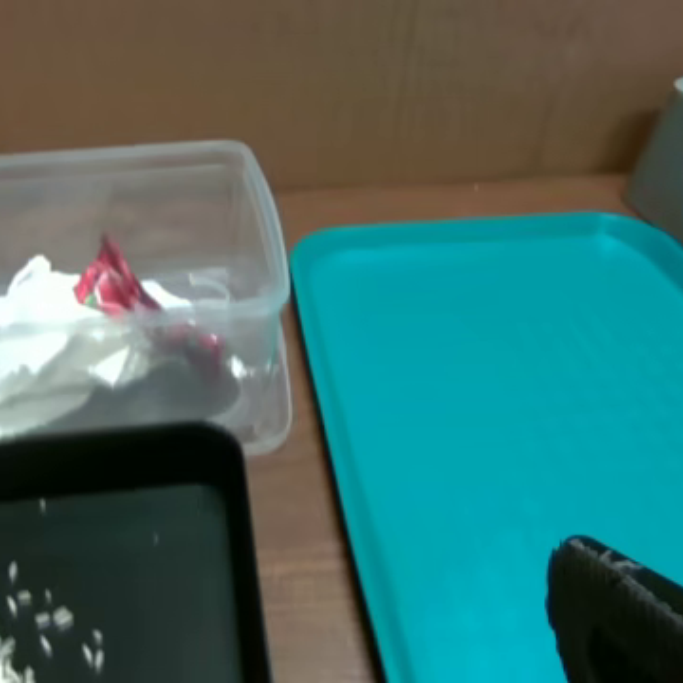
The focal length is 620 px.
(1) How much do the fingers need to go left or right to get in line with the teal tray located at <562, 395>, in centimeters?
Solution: 18.7 right
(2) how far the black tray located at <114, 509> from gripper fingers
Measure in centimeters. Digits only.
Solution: 24.3
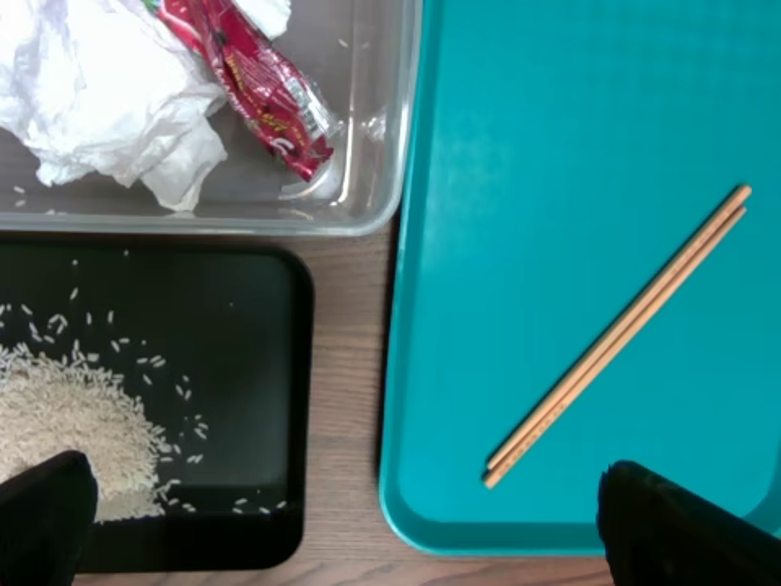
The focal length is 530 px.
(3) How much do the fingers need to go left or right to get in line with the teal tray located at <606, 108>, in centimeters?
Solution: 15.4 right
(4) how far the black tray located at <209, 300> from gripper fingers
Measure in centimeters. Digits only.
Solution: 23.3
